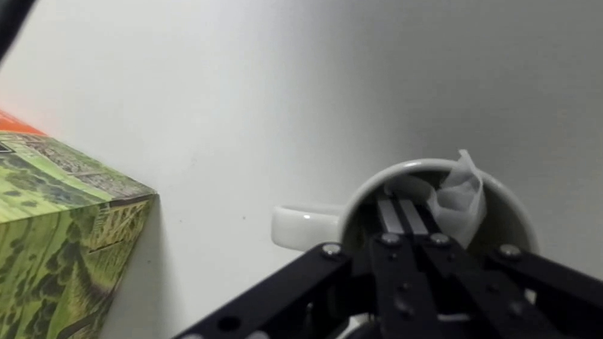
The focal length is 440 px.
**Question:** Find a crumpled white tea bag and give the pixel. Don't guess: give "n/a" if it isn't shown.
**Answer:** [460, 198]

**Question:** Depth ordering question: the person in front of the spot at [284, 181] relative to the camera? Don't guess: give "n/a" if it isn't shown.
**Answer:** n/a

